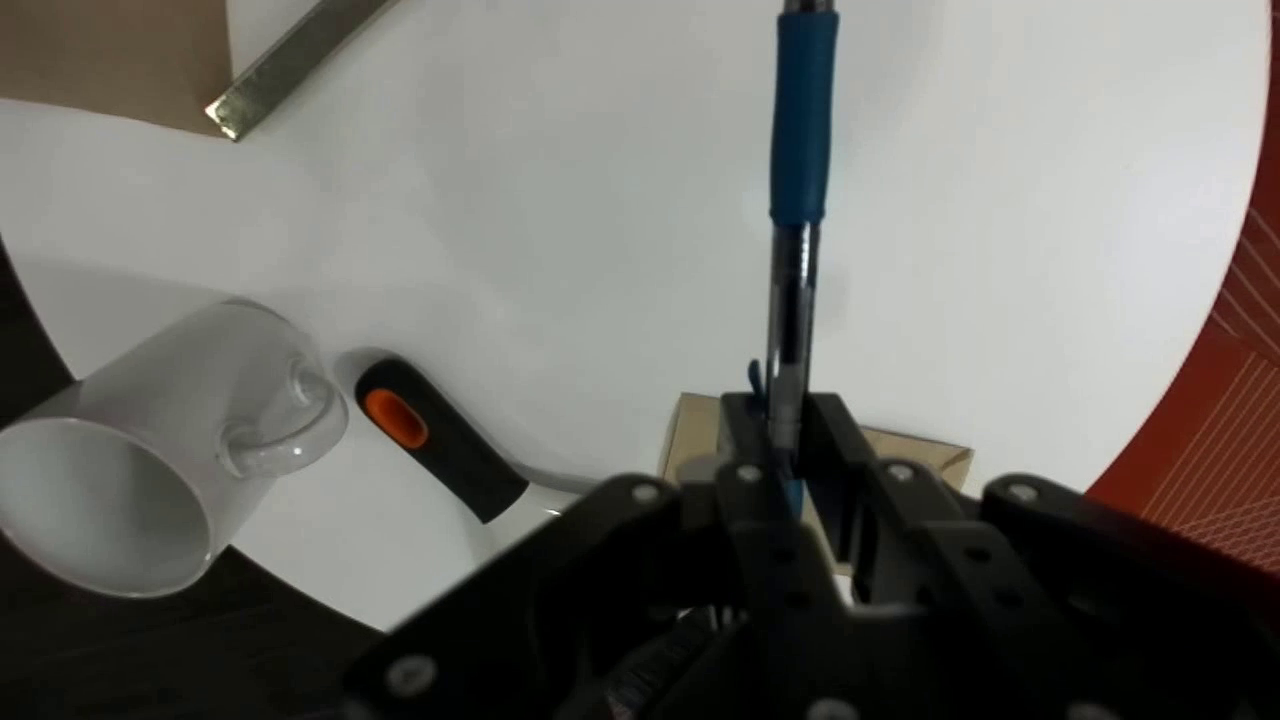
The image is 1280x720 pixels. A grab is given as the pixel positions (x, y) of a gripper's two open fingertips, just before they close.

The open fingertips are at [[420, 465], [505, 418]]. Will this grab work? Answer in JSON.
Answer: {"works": true}

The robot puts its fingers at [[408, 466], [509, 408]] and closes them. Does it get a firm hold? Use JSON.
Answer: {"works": true}

